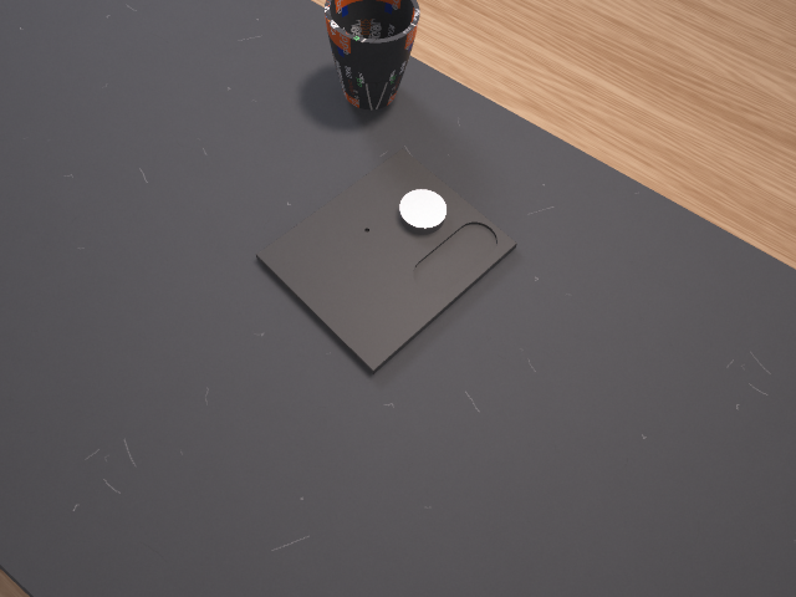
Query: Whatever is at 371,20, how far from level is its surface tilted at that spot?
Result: Approx. 81°.
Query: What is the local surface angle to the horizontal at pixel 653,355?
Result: Approx. 0°.
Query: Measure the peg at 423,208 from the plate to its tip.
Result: Approx. 1.0 cm.
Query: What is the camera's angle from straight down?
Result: Approx. 28°.
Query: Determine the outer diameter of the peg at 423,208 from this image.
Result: Approx. 4.1 cm.
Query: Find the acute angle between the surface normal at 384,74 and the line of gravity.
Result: Approx. 80°.
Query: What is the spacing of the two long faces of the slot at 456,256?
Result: Approx. 3.7 cm.
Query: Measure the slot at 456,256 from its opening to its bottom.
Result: Approx. 0.3 cm.
